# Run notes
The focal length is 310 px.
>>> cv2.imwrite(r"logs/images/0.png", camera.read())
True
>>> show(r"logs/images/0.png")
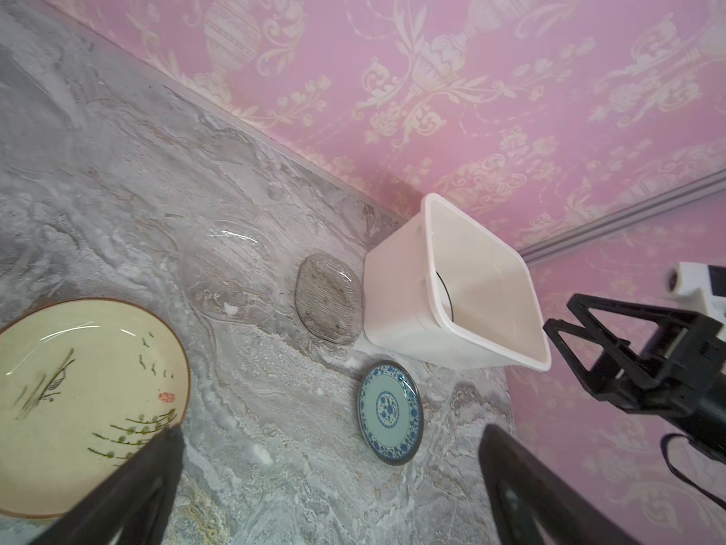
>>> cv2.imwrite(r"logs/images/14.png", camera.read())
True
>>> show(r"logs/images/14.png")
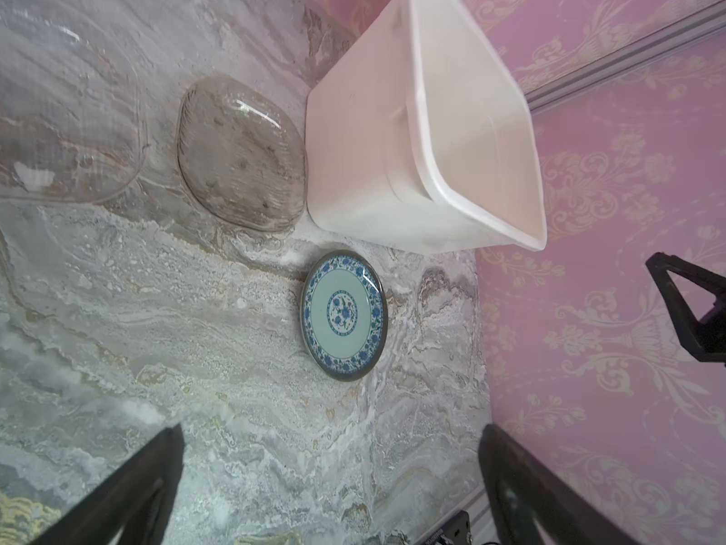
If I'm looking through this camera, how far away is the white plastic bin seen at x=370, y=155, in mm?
293 mm.
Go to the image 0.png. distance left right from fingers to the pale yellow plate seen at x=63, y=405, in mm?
Left: 260 mm.
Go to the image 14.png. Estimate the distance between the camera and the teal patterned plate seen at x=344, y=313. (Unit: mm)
397 mm.
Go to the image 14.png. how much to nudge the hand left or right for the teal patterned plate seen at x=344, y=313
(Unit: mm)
Right: 21 mm.
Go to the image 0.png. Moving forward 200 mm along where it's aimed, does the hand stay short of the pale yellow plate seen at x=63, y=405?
No.
